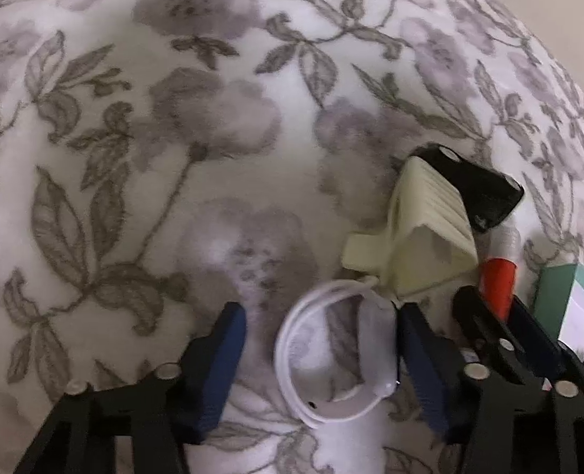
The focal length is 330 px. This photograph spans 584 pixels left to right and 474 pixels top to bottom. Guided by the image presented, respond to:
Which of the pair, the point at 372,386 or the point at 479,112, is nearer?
the point at 372,386

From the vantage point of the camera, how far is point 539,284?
17.0 cm

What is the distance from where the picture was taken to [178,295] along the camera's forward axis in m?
0.124

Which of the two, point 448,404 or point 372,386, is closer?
point 448,404

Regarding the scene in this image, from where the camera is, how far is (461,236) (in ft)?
0.328

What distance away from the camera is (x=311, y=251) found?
0.140m

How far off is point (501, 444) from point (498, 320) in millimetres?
88

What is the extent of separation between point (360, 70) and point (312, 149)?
6.3 centimetres

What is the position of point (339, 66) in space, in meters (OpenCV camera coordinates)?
(0.025, -0.095, 0.160)

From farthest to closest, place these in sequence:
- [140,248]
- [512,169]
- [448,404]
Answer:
1. [512,169]
2. [140,248]
3. [448,404]

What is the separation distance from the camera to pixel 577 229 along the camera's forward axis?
19.4 centimetres

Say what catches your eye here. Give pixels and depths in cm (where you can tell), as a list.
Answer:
- blanket (109, 129): 12.7 cm
- looped band (341, 366)

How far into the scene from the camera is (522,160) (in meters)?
0.186

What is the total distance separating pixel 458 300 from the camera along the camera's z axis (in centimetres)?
14.8

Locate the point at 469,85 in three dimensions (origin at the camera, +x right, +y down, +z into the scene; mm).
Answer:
(125, -108, 186)

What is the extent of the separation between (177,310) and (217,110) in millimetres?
91

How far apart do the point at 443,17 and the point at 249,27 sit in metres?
0.166

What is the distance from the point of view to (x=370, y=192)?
0.151m
